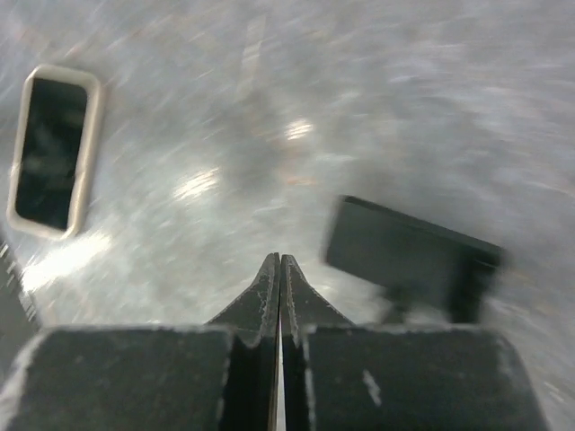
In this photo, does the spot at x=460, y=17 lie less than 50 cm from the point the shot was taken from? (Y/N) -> Y
